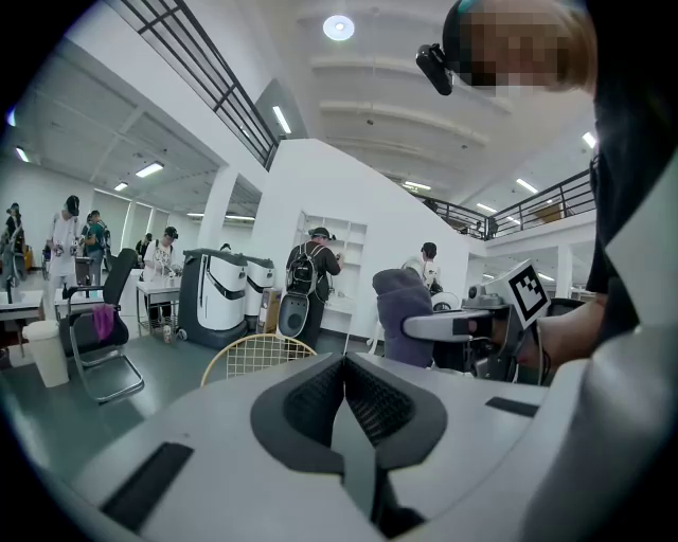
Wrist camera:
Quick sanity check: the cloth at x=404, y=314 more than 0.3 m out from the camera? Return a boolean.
False
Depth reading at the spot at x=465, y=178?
4.46 m.
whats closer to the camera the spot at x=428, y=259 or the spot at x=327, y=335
The spot at x=428, y=259.
